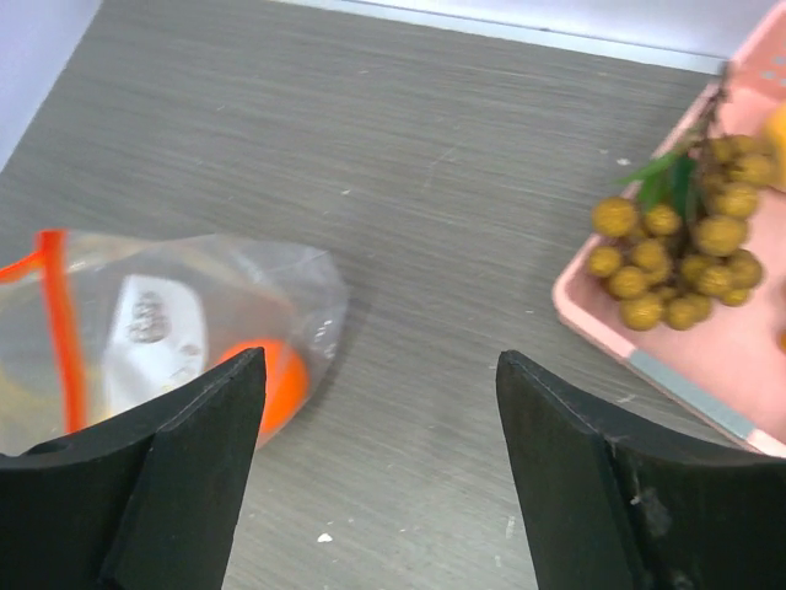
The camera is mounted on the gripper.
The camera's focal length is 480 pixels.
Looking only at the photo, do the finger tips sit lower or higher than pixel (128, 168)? lower
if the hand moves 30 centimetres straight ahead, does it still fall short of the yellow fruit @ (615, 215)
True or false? false
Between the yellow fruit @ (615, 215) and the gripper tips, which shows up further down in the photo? the gripper tips
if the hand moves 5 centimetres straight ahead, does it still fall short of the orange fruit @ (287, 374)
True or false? true
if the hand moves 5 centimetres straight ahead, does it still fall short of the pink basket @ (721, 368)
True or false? true
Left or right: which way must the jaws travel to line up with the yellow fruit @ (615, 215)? right
